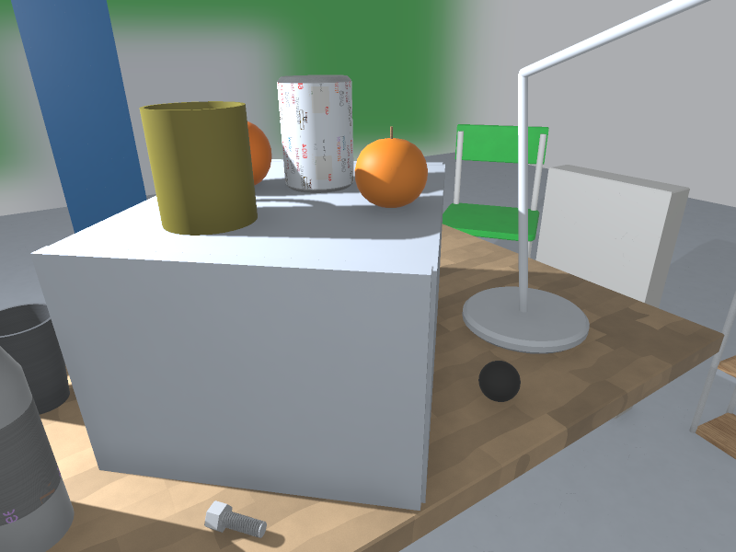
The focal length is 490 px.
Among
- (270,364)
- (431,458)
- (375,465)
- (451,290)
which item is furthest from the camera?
(451,290)

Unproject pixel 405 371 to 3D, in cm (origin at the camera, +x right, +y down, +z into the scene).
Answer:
(2.6, 6.7, 34.0)

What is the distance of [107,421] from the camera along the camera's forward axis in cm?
40.8

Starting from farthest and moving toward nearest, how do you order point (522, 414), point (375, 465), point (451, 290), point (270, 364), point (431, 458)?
point (451, 290) → point (522, 414) → point (431, 458) → point (375, 465) → point (270, 364)

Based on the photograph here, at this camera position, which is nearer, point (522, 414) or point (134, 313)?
point (134, 313)

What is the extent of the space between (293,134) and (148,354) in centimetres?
24.4

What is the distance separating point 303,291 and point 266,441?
142 mm

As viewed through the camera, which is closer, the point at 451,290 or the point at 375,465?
the point at 375,465

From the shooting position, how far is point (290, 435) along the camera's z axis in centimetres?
38.2

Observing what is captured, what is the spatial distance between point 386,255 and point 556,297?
1.443 feet

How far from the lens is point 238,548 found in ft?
1.193

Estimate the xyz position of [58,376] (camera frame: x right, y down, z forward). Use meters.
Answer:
(-0.323, 0.105, 0.507)

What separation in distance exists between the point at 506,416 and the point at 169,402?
0.320m

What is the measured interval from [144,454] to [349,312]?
0.782 feet

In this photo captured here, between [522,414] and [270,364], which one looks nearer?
[270,364]

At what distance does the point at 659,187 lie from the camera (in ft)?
4.605

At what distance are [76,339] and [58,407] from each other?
7.67 inches

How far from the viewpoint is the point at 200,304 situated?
34.4 centimetres

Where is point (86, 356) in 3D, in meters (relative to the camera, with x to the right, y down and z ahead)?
(-0.222, 0.063, 0.382)

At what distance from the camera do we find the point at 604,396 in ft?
1.706

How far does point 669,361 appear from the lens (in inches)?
22.80

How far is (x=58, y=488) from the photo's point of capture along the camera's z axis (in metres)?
0.369

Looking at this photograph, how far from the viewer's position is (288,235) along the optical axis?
1.250 feet
